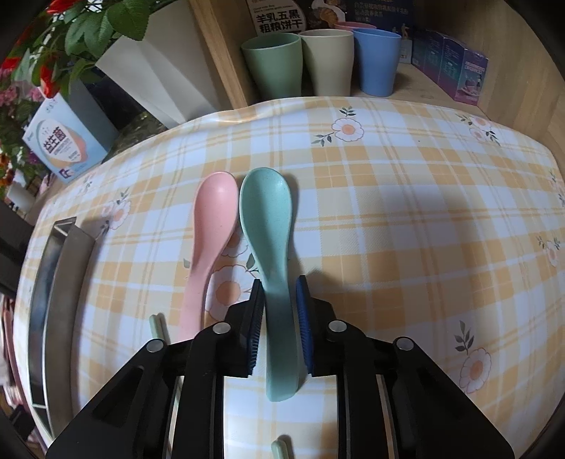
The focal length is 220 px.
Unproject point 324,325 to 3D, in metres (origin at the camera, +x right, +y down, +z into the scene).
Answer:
(0.018, 0.036, 0.081)

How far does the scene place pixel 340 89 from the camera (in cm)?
24.1

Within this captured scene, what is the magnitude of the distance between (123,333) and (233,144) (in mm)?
201

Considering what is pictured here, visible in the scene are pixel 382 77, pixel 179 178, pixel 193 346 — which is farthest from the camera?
pixel 382 77

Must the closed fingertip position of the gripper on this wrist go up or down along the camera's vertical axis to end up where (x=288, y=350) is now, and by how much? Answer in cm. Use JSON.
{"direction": "down", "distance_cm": 2.4}

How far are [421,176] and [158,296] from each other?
9.03 inches

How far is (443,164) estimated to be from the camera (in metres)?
0.15

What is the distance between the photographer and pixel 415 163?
0.15 meters

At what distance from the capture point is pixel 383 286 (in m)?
0.12

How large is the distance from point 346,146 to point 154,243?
0.19 metres

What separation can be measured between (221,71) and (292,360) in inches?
9.91

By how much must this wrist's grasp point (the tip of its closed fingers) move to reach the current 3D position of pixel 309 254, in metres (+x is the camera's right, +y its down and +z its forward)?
(0.018, -0.024, 0.008)

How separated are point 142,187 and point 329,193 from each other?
20.2 centimetres

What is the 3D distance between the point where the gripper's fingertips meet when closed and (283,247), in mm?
29

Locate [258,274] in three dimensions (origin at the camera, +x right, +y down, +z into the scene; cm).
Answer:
(-1.3, 2.5, 13.7)

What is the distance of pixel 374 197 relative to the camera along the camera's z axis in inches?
5.79

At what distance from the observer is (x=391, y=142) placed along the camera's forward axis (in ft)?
0.56

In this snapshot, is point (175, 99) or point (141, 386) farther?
point (175, 99)

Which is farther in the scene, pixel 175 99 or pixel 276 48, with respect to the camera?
pixel 175 99

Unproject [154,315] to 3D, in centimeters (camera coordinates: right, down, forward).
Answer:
(-8.9, 5.8, 13.1)

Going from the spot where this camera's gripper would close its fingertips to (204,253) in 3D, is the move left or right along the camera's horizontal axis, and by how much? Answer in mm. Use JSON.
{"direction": "left", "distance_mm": 50}

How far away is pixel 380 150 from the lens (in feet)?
0.55

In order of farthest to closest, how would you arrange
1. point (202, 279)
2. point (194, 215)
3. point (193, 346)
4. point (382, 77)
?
1. point (382, 77)
2. point (194, 215)
3. point (202, 279)
4. point (193, 346)

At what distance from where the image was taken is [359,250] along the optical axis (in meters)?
0.13

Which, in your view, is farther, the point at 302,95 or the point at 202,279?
the point at 302,95

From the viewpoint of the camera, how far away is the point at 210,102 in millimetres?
235

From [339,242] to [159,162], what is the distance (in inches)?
8.52
